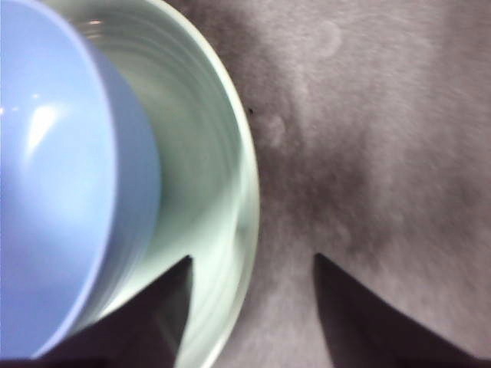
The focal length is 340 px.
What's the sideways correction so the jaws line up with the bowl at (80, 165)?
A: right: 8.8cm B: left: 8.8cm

B

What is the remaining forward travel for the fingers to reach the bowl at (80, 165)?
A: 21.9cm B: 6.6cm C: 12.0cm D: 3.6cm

B

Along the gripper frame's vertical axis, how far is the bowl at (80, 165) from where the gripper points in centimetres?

Up: 1.6cm

